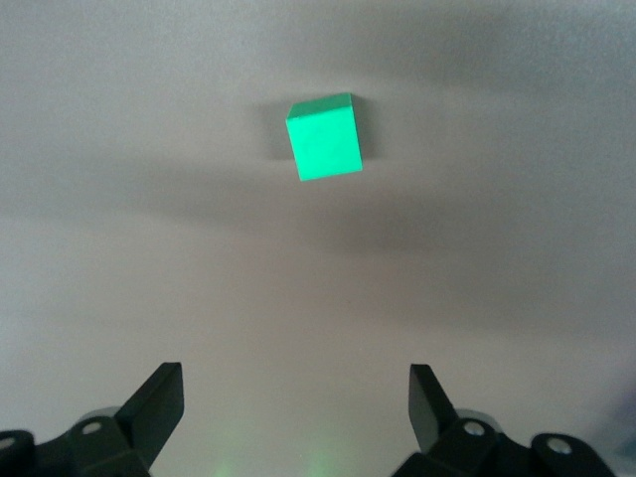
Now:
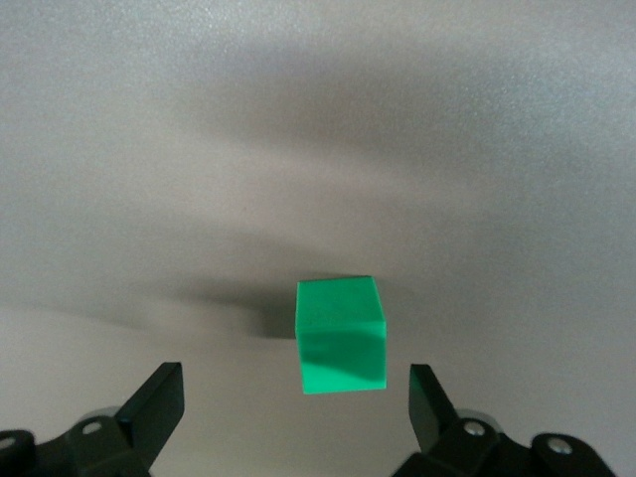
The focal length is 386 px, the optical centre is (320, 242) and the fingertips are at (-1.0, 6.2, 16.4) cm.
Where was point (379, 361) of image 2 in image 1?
[353, 142]
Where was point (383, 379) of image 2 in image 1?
[359, 159]
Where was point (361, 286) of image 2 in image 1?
[339, 97]
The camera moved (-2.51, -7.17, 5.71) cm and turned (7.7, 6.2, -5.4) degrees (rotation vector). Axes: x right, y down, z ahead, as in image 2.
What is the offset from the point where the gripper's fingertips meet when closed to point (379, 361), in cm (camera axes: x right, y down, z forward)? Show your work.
Same point in image 1: (353, 142)
Lens distortion: small
Corrected for the turn = (353, 142) rotated by (-7.7, -6.2, 5.4) degrees = (317, 198)
Disparity in y = 198 - 361 = -163 px
Pixels from centre = 198 - 242 = -44 px
Depth = (focal length * move down - pixels from centre * move ahead) / disparity = (386 * (-7.17) - (-44) * 5.71) / (-163) = (-2767.62 - (-251.24)) / (-163) = -2516.38 / (-163) = 15.4 cm
Right of the camera = (x - centre x) * depth / focal length = (379 - 320) * 15.4 / 386 = 2.4 cm
Down from the camera = (y - centre y) * depth / focal length = (361 - 242) * 15.4 / 386 = 4.7 cm
Offset = (right, down, depth) - fingertips = (2.4, 4.7, 15.4) - (-1.0, 6.2, 16.4) = (3.4, -1.5, -1.0) cm
Would closing now pinch that exact spot? maybe
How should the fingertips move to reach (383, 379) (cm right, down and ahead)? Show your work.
Same point in image 1: (359, 159)
Lens distortion: small
Corrected for the turn = (359, 159) rotated by (-7.7, -6.2, 5.4) degrees = (322, 214)
Disparity in y = 214 - 379 = -165 px
Pixels from centre = 214 - 242 = -28 px
Depth = (focal length * move down - pixels from centre * move ahead) / disparity = (386 * (-7.17) - (-28) * 5.71) / (-165) = (-2767.62 - (-159.88)) / (-165) = -2607.74 / (-165) = 15.8 cm
Right of the camera = (x - centre x) * depth / focal length = (383 - 320) * 15.8 / 386 = 2.6 cm
Down from the camera = (y - centre y) * depth / focal length = (379 - 242) * 15.8 / 386 = 5.6 cm
Offset = (right, down, depth) - fingertips = (2.6, 5.6, 15.8) - (-1.0, 6.2, 16.4) = (3.6, -0.6, -0.6) cm
Would closing now pinch that exact spot? maybe
